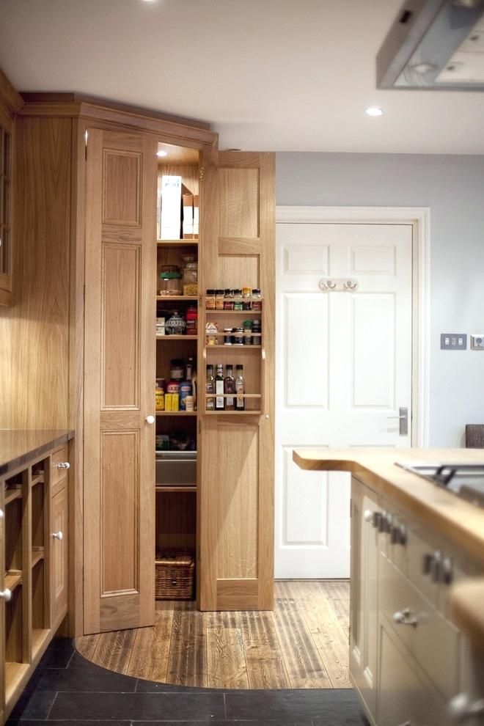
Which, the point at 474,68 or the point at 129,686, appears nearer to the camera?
the point at 474,68

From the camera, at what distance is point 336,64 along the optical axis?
9.73 feet

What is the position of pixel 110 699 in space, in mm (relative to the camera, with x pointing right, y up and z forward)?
(-494, -1264, 2678)

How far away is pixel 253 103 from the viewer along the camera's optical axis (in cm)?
343

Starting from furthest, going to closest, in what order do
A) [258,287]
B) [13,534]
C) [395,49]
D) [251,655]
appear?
[258,287] > [251,655] > [13,534] > [395,49]

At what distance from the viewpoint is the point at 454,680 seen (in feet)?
4.74

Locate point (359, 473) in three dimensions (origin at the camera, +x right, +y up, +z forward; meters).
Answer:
(0.37, -0.34, 2.23)

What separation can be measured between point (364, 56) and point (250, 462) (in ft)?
6.59

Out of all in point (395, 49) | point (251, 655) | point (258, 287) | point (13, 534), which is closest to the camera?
point (395, 49)

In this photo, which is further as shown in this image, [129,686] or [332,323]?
[332,323]

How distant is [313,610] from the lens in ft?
12.2

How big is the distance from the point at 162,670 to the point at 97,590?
22.6 inches

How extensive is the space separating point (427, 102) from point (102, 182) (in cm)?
159

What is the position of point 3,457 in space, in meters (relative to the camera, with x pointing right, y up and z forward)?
(-0.76, -0.30, 2.28)

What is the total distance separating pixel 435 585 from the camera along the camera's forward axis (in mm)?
1567

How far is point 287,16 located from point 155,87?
0.87 m

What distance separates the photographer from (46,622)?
9.27ft

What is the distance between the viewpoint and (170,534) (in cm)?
425

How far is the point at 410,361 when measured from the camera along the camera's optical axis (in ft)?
14.3

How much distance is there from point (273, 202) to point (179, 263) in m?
0.74

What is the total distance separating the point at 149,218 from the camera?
11.4 feet

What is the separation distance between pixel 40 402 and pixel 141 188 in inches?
44.7

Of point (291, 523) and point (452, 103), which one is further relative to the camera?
point (291, 523)
